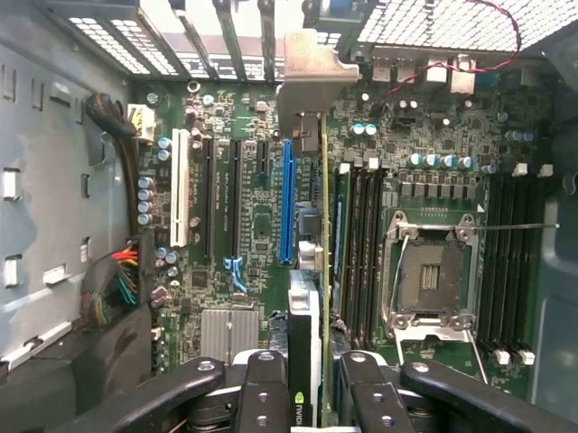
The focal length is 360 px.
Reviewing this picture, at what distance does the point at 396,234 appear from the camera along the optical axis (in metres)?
0.28

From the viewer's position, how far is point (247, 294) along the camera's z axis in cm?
28.0

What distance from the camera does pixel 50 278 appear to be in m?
0.18

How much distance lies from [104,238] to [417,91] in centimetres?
25.0

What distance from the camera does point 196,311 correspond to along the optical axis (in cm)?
28.0

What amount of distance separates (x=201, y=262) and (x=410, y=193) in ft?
0.56

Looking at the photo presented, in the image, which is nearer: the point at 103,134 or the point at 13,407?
the point at 13,407

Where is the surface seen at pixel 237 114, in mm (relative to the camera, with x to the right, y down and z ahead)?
(-39, -81, 271)

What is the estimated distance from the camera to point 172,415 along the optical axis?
0.09 meters

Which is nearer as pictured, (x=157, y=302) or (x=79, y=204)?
(x=79, y=204)

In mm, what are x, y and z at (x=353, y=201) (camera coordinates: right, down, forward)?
(50, -15, 273)

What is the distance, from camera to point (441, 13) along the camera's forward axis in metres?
0.19

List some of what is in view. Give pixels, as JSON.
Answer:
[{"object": "gpu", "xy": [309, 271]}]

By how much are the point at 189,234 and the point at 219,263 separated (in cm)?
3.2

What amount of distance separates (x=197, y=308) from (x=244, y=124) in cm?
14.7

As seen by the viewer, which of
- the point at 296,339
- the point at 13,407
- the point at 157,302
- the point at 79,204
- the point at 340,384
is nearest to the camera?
the point at 340,384

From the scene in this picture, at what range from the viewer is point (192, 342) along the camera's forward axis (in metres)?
0.28

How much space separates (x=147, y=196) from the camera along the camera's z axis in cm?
26.4
